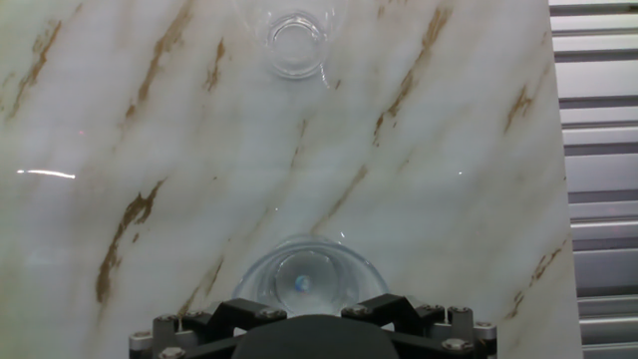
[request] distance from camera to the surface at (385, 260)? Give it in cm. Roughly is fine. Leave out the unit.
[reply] 37
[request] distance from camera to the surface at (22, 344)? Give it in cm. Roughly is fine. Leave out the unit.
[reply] 36
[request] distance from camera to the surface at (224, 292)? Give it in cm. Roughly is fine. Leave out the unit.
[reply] 37
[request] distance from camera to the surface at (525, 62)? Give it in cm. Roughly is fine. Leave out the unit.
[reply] 38
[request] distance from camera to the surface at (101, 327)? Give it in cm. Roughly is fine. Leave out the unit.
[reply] 36
